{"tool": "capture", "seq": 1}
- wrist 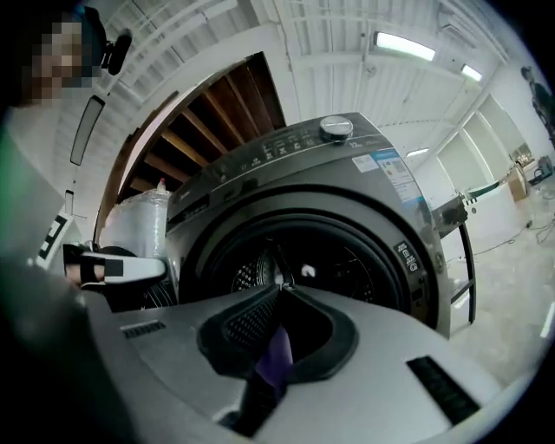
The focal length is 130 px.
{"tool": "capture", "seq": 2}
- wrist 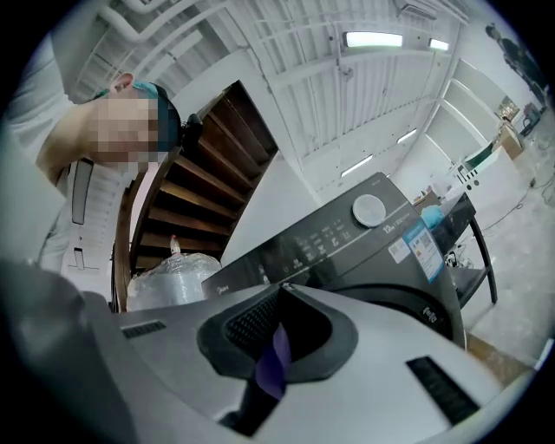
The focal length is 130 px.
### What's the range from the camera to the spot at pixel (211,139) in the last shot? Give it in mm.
1167mm

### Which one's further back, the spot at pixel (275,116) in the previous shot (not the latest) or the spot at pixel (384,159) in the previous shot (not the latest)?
the spot at pixel (275,116) in the previous shot (not the latest)

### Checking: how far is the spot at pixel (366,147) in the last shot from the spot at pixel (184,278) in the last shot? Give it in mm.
4308mm

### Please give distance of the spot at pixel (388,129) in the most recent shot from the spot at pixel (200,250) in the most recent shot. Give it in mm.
5018mm

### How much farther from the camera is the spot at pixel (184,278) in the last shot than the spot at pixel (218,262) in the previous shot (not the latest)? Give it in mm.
316mm

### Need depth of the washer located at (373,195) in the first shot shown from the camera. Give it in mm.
171mm

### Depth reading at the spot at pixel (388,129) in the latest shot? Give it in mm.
2543mm

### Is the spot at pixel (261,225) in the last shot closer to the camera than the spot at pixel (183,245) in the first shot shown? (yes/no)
no

